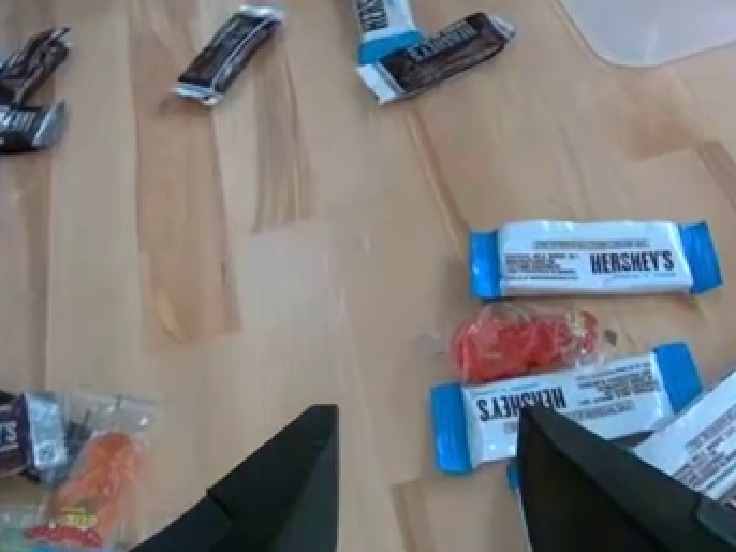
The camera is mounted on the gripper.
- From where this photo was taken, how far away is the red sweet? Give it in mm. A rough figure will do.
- 247 mm.
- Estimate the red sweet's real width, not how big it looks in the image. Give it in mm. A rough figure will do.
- 22 mm.
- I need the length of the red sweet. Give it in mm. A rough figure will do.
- 55 mm.
